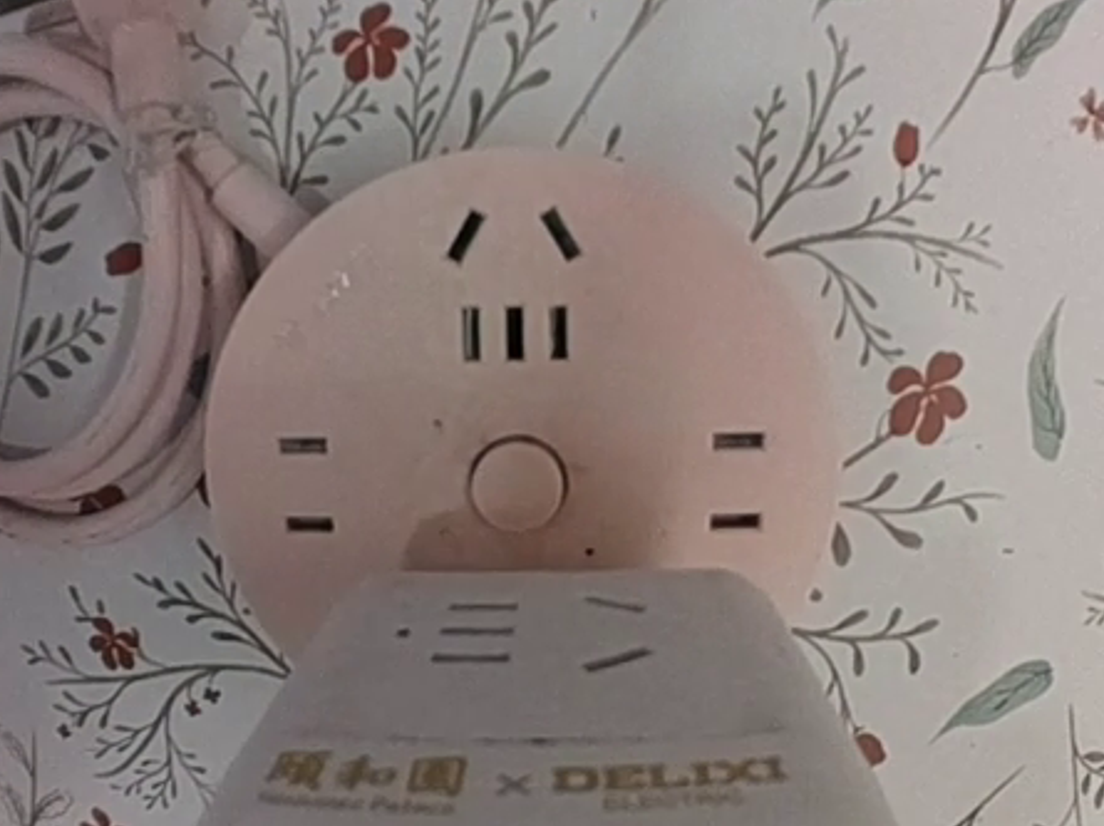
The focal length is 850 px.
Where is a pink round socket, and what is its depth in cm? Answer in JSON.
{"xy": [544, 306], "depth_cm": 12.1}
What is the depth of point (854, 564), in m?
0.159
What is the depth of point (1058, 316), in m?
0.148
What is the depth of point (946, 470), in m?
0.155
